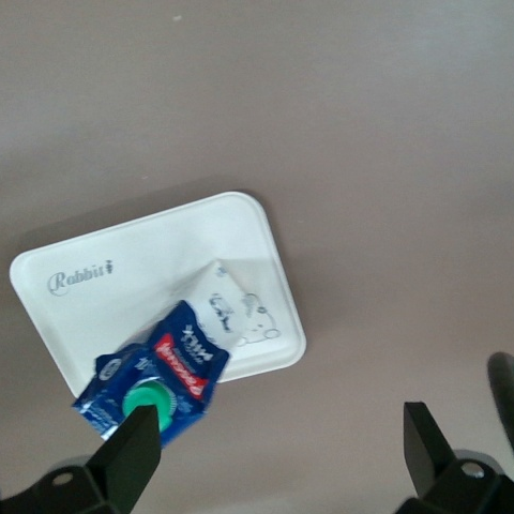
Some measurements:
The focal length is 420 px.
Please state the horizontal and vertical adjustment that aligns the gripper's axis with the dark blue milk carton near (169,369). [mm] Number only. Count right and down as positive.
-91, 40
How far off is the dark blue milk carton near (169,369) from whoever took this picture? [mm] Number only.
308
